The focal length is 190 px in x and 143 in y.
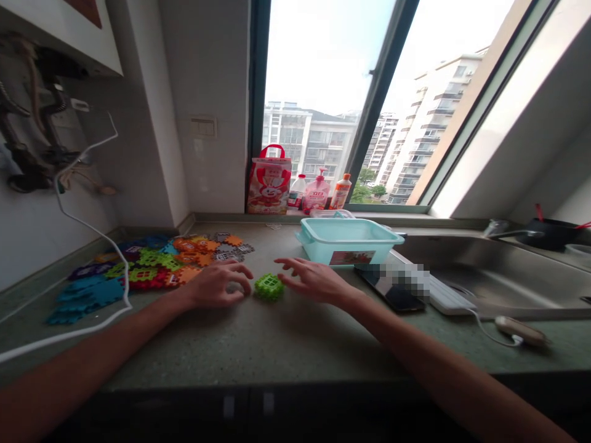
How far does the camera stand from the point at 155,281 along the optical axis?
1.221ft

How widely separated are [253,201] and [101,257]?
20.52 inches

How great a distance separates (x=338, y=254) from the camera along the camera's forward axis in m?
0.52

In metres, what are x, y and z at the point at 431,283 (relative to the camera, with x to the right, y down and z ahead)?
(0.304, 0.186, 0.493)

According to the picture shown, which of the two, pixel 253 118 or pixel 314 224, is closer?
pixel 314 224

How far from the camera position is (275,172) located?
0.68 meters

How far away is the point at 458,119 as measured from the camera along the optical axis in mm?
924

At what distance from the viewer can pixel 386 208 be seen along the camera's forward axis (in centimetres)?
109.4

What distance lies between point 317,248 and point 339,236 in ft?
0.39

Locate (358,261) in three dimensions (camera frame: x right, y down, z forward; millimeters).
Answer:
(166, 143, 552)

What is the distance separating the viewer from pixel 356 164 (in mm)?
841

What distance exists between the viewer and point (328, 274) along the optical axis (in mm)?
372

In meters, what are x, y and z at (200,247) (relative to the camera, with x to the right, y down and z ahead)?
(-0.275, 0.101, 0.515)

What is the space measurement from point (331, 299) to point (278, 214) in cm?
52.0

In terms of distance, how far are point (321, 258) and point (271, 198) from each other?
365mm

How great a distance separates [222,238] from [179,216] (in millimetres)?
184

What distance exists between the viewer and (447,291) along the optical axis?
0.48 meters

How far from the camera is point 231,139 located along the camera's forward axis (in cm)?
104.9

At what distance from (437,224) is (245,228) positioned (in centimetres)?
93.7
